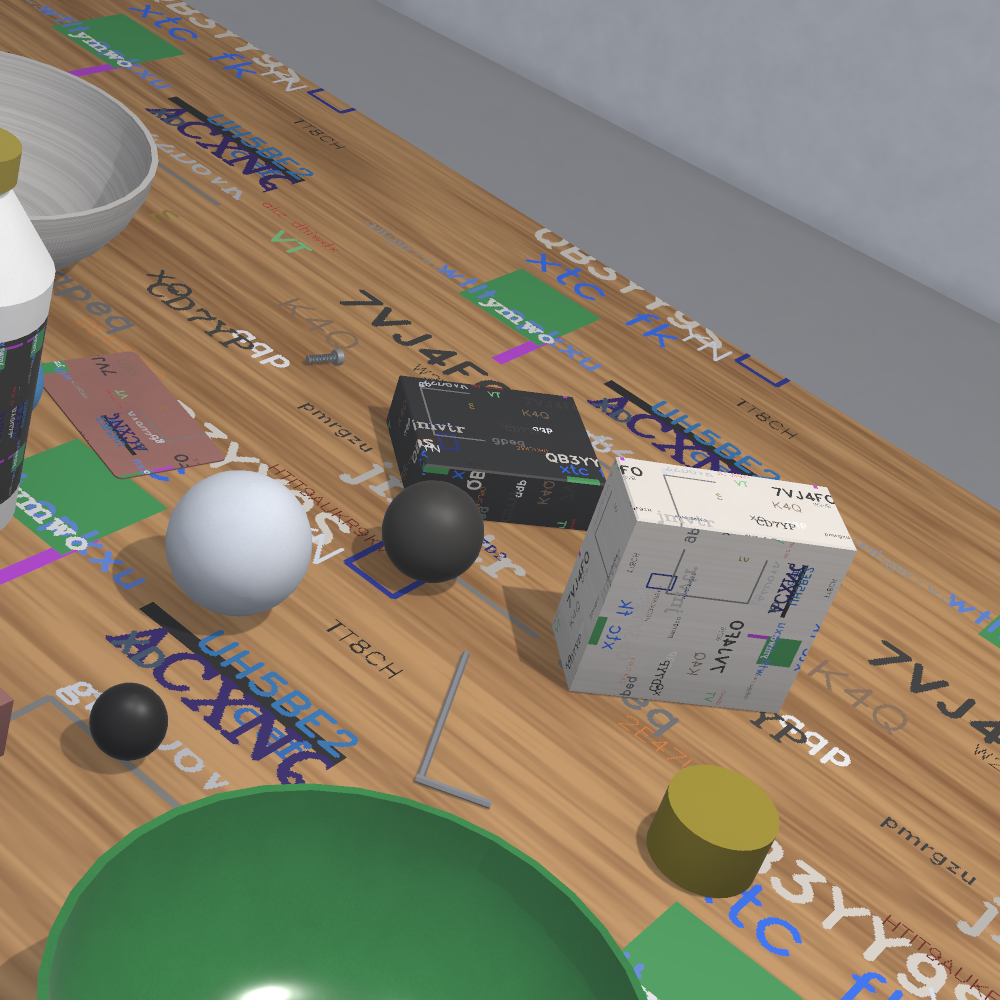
Quick one: depth of the cylinder at column 712, row 831? Roughly is fine.
=> ~70 centimetres
Estimate the camera's range to the hex key at column 435, row 740. Roughly is fine.
=> ~73 centimetres
Can you tell how far the ball at column 432, row 531 is from the camera? Roughly is fine.
=> ~78 centimetres
What's the distance to the card at column 128, row 415 from the camera position? Roughly is fine.
=> ~85 centimetres
What is the distance between the camera and the point at column 526, row 764? Roughly is fine.
=> ~74 centimetres
Going by depth from the camera, is the point at column 585, row 589 the nearer one relative to the point at column 571, row 987? Answer yes or no.
=> no
If I'm looking through this camera, how far away is the point at column 916, row 109? Roughly is fine.
=> ~333 centimetres
The card at column 128, row 415 from the cylinder at column 712, row 831, distance? Roughly is fine.
=> ~32 centimetres
